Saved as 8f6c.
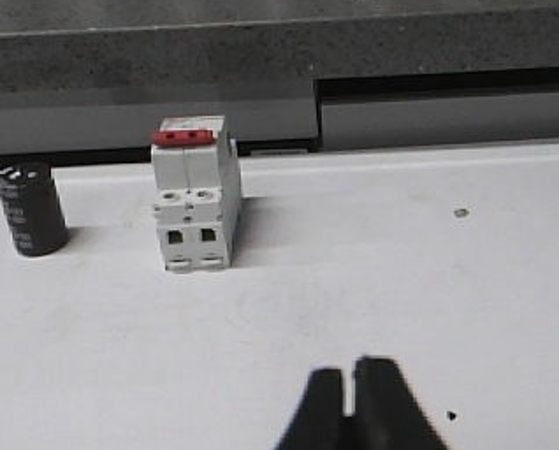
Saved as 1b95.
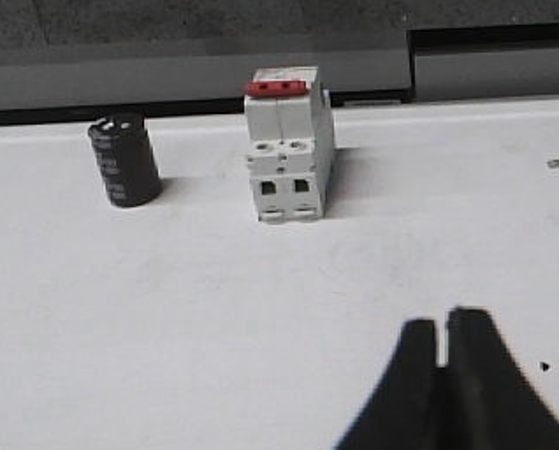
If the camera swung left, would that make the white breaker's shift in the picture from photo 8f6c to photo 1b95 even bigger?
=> Yes.
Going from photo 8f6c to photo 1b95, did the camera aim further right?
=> No.
